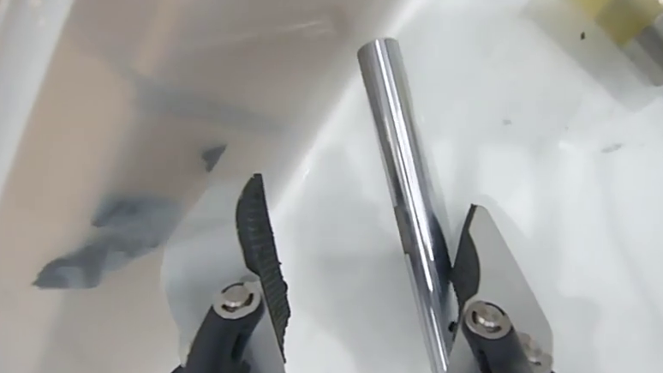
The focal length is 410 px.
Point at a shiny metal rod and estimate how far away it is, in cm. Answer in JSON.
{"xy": [401, 171], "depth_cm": 12.9}
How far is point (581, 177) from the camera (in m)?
0.121
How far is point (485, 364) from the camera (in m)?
0.080
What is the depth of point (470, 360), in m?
0.084
